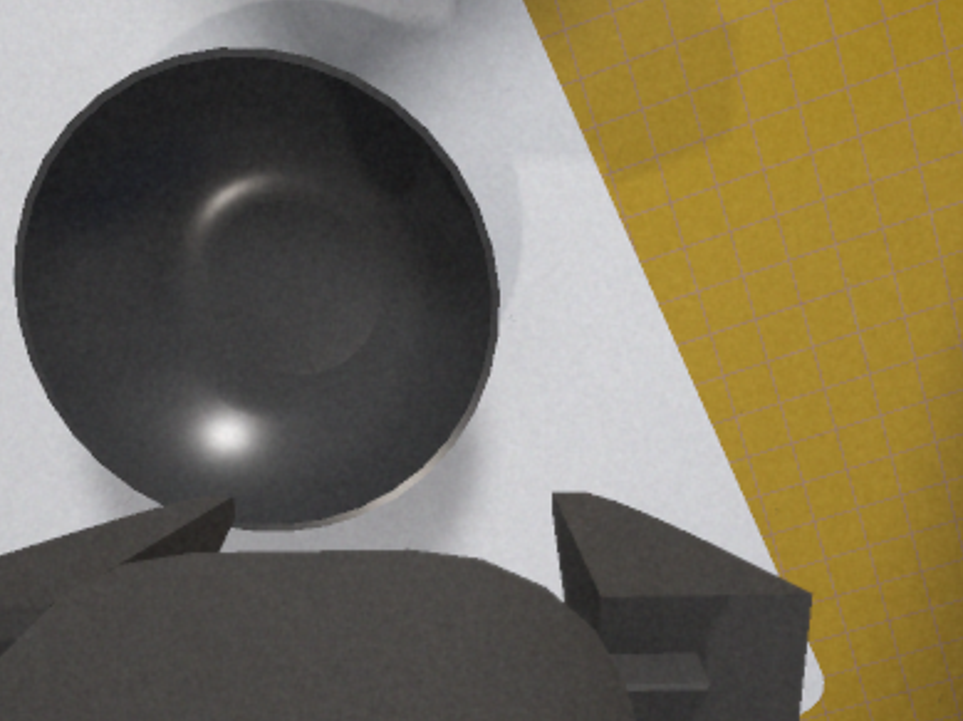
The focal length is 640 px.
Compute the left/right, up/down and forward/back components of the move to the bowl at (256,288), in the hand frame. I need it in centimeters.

7.5 left, 2.5 up and 13.4 forward

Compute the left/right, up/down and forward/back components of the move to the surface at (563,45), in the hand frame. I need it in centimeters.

5.1 right, 12.1 up and 13.7 forward

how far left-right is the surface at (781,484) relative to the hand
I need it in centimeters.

15.1 right

